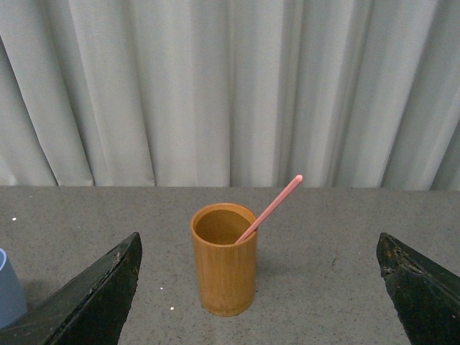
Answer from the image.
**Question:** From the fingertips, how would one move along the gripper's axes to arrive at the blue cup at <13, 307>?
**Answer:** Left by 26.9 cm; down by 23.8 cm; forward by 13.9 cm

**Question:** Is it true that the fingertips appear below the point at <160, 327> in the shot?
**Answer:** No

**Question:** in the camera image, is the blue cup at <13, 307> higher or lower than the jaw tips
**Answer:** Lower

